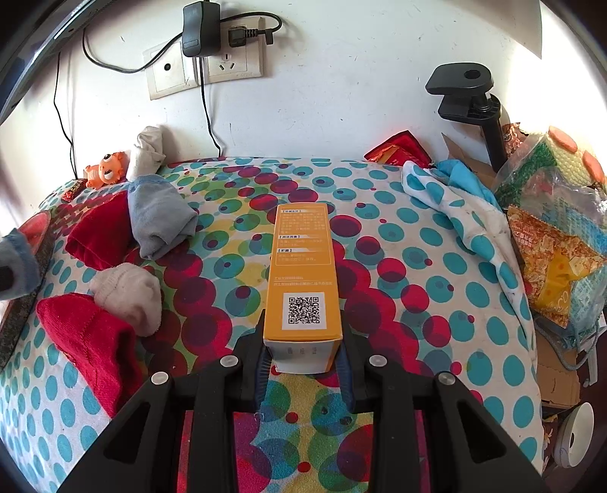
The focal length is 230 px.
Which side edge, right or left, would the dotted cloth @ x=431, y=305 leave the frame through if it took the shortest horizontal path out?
Right.
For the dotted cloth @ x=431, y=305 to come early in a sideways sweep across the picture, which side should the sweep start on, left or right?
Right.
